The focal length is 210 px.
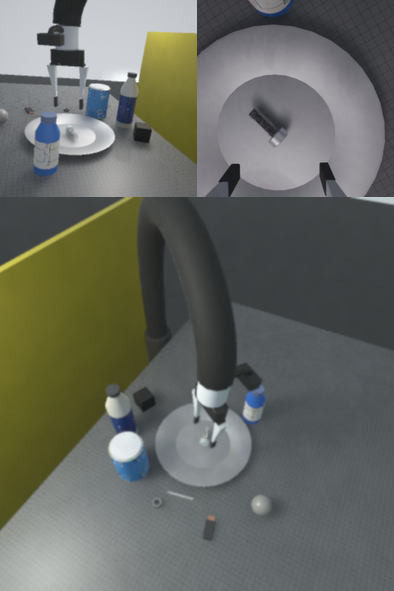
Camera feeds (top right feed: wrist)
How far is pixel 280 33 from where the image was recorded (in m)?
0.216

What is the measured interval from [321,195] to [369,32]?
191 millimetres

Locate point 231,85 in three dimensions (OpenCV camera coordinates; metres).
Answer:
(-0.073, -0.015, 0.236)

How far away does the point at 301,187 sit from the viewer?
246 mm

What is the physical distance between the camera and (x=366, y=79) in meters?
0.214

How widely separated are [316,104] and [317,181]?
0.091 metres

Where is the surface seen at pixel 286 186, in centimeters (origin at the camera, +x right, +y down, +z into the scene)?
(-1.0, 10.6, 24.8)

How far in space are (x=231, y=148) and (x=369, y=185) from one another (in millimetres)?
163

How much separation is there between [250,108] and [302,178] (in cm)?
10.2

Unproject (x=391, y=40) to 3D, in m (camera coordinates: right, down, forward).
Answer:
(0.104, -0.062, 0.223)

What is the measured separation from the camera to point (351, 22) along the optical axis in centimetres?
22.4

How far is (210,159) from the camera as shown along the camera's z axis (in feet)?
0.808

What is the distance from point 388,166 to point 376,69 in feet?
0.369

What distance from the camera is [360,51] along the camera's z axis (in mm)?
227

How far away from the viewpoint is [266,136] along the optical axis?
0.795 ft

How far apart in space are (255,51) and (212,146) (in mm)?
123

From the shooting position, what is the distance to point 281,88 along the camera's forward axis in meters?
0.234

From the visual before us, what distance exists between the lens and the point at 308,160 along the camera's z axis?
0.242 meters
